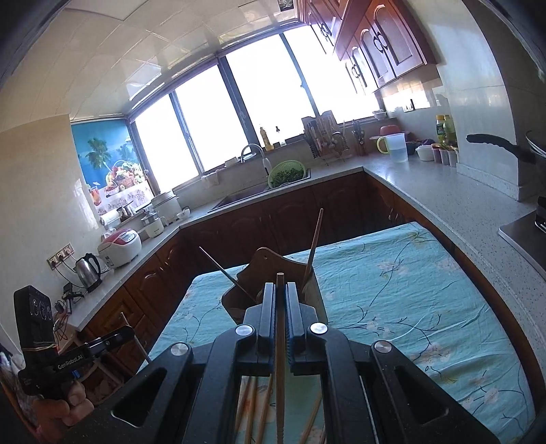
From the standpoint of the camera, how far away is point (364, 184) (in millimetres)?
1162

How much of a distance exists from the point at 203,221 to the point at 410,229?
1.308 metres

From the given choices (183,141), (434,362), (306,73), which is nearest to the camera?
(434,362)

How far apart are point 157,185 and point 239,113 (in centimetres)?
123.0

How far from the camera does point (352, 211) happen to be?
49.02 inches

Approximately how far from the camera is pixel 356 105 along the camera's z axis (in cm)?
151.1

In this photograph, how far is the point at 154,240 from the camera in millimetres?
1356

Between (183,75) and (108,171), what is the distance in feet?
3.959

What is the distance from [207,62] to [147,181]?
1.456 m

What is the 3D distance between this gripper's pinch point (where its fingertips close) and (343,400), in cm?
8.9

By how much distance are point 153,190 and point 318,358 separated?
253.0 centimetres

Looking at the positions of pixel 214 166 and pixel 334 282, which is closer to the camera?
pixel 334 282

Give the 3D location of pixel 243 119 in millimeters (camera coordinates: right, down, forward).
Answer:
(-302, -1030, 1687)

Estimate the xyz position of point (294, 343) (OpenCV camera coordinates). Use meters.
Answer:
(0.007, 0.042, 0.073)

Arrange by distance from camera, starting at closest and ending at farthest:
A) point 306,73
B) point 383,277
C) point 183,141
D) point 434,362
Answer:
point 434,362, point 383,277, point 306,73, point 183,141

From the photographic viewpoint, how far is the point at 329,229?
4.322ft

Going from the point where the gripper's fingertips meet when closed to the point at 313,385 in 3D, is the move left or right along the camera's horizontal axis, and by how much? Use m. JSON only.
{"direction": "right", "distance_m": 0.053}

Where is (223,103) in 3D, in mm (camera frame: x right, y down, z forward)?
(-513, -1233, 1666)

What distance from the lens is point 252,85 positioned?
156.3 cm

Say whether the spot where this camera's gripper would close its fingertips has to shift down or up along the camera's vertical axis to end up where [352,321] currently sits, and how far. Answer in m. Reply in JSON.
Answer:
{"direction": "down", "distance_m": 0.120}

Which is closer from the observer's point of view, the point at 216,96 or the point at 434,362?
the point at 434,362

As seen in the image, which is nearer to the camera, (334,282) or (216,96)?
(334,282)

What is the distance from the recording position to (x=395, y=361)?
55 mm

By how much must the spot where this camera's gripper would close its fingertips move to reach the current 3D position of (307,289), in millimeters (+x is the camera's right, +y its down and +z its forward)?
(38, 37, 139)

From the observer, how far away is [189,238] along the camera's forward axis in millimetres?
1531

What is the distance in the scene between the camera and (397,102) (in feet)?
3.941

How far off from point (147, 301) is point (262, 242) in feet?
2.833
